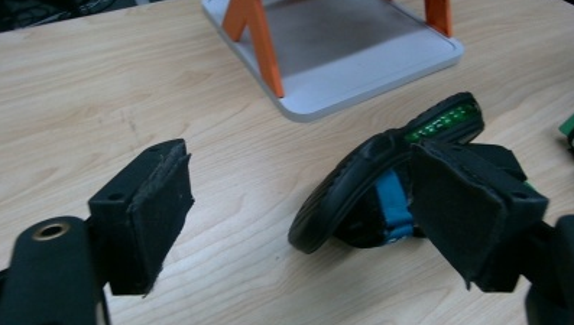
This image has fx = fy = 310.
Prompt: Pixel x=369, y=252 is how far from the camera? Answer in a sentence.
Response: It's roughly 23.3 cm from the lens.

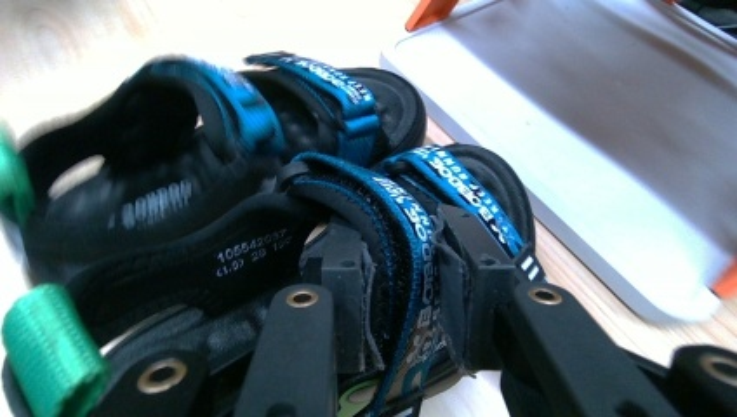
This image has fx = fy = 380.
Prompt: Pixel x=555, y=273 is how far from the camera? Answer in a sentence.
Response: It's roughly 19.4 cm from the lens.

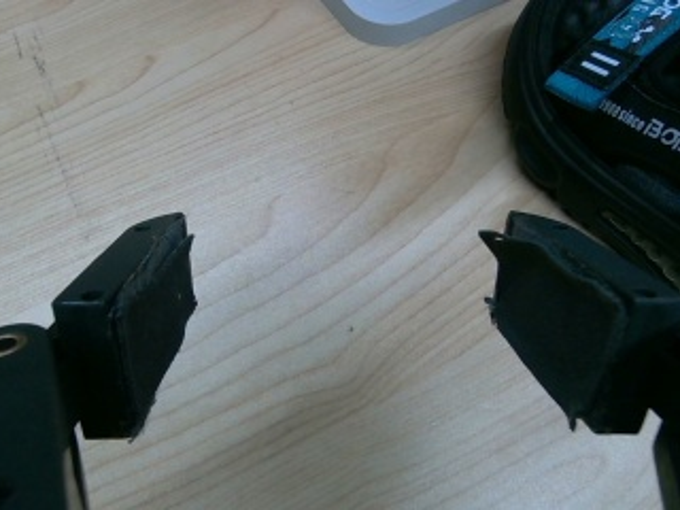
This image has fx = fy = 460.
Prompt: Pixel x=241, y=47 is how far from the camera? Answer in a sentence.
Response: It's roughly 21.4 cm from the lens.

